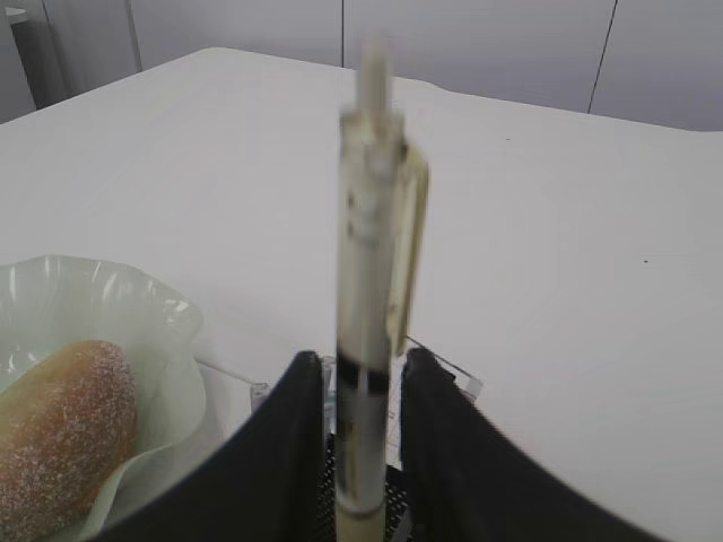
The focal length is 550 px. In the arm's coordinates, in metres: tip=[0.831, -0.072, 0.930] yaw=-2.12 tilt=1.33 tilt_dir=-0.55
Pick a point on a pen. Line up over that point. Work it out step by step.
Pen: pixel (369, 283)
Going straight down, the gripper lands at: (358, 365)
Gap right in the image ≈ 0.001 m
Gap up in the image ≈ -0.005 m (measured in the arm's xy plane; from this camera angle, the point appears above the landing spot)
Image right, in the arm's axes = (cos(yaw), sin(yaw)) = (cos(-2.12), sin(-2.12)) = (-0.522, -0.853)
Image up, in the arm's axes = (-sin(yaw), cos(yaw)) = (0.853, -0.522)
Move = gap right · image right + gap up · image up = 0.001 · (-0.522, -0.853) + (-0.005) · (0.853, -0.522) = (-0.005, 0.002) m
Target = tip + move = (0.831, -0.072) + (-0.005, 0.002) = (0.826, -0.070) m
Distance to move = √((-0.005)² + 0.002²) = 0.005 m
Already lined up (within 0.02 m)? 0.005 < 0.02, so yes
